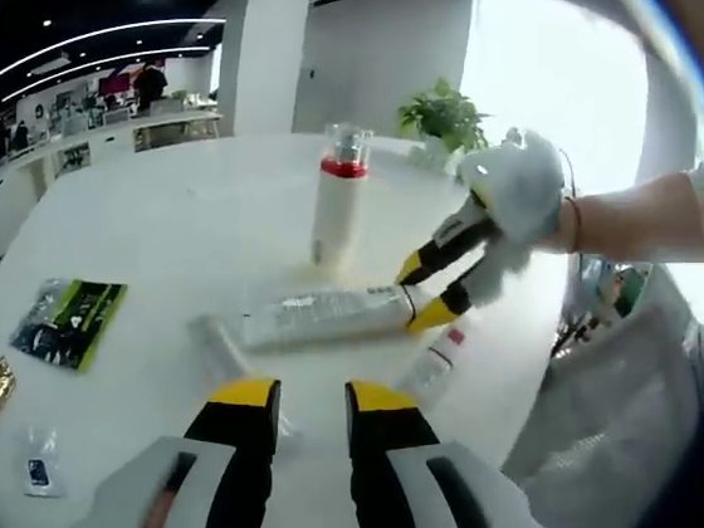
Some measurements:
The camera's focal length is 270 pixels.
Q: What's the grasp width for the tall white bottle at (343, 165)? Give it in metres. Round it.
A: Maybe 0.04 metres.
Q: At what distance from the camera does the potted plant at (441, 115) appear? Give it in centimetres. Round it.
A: Close to 80 centimetres.
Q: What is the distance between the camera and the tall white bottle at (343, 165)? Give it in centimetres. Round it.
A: Approximately 23 centimetres.
